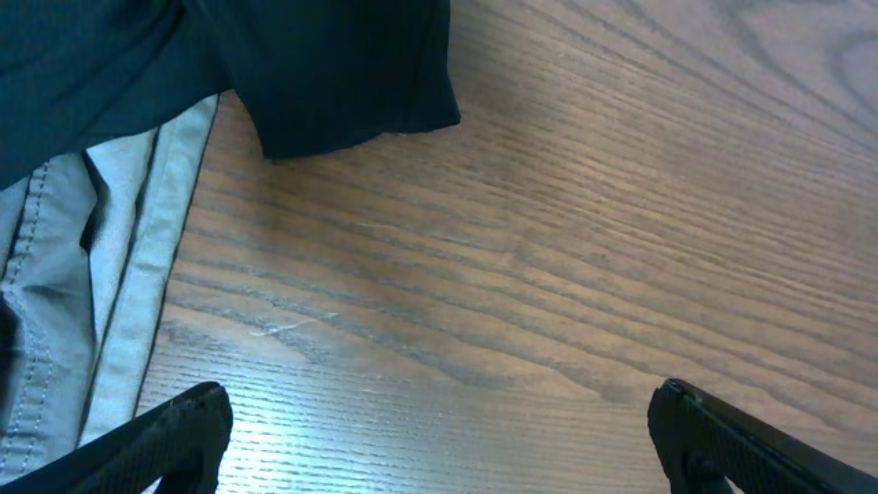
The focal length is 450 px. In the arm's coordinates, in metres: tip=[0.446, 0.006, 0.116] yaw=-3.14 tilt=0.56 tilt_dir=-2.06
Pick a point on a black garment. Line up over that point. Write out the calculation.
Black garment: at (331, 63)
Spot straight below the gripper: (367, 323)
Gap right in the image ≈ -0.021 m
Gap up in the image ≈ 0.111 m
Image right, in the arm's axes = (cos(yaw), sin(yaw)) = (cos(-3.14), sin(-3.14)) = (-1.000, -0.002)
Image up, in the arm's axes = (-sin(yaw), cos(yaw)) = (0.002, -1.000)
Move = gap right × image right + gap up × image up = -0.021 × (-1.000, -0.002) + 0.111 × (0.002, -1.000) = (0.021, -0.111) m
New position = tip + move = (0.446, 0.006) + (0.021, -0.111) = (0.467, -0.105) m
Distance to move = √(0.021² + (-0.111)²) = 0.113 m
Already lined up (within 0.02 m)? 0.113 ≥ 0.02, so no
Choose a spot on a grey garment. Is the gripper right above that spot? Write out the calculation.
Grey garment: at (92, 214)
Spot straight below the gripper: (367, 323)
Gap right in the image ≈ -0.108 m
Gap up in the image ≈ 0.047 m
Image right, in the arm's axes = (cos(yaw), sin(yaw)) = (cos(-3.14), sin(-3.14)) = (-1.000, -0.002)
Image up, in the arm's axes = (-sin(yaw), cos(yaw)) = (0.002, -1.000)
Move = gap right × image right + gap up × image up = -0.108 × (-1.000, -0.002) + 0.047 × (0.002, -1.000) = (0.108, -0.047) m
New position = tip + move = (0.446, 0.006) + (0.108, -0.047) = (0.554, -0.041) m
Distance to move = √(0.108² + (-0.047)²) = 0.118 m
Lined up (within 0.02 m)? 0.118 ≥ 0.02, so no
